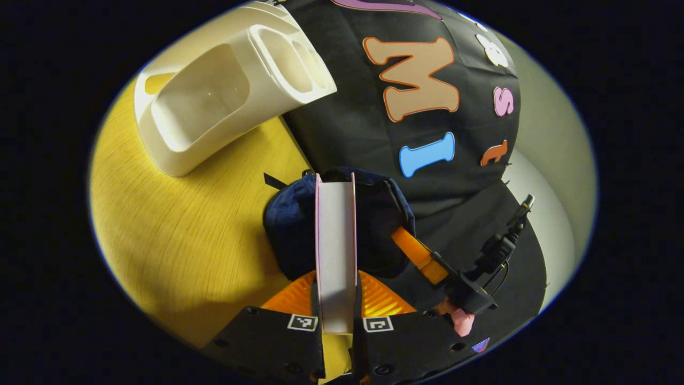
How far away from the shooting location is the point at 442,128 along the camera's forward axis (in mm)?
525

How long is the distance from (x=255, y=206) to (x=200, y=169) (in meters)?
0.110

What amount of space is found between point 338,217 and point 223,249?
142mm

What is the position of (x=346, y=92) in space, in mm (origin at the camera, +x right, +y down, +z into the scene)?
(15, -345, 418)

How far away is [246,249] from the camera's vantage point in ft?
0.620

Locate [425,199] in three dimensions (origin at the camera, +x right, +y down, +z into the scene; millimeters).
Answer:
(434, 24, 812)

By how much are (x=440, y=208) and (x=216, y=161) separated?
0.994 metres

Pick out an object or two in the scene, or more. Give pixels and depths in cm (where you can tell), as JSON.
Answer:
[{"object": "yellow wooden bench", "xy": [182, 235]}, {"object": "pink-covered paperback book", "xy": [335, 240], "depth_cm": 12.3}, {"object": "open dark-blue fabric schoolbag", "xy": [291, 224]}]

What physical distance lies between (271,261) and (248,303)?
9.2cm

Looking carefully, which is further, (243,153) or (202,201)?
(243,153)

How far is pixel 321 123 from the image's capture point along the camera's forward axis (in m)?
0.494

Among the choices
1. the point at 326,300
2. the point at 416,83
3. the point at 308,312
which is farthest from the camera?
the point at 416,83

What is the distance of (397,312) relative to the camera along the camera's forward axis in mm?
75

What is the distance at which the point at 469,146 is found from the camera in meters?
0.592

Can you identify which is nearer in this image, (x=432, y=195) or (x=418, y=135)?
(x=418, y=135)

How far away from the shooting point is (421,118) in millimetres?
492

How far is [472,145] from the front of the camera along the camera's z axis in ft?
1.923

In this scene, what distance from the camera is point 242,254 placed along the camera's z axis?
0.584 feet
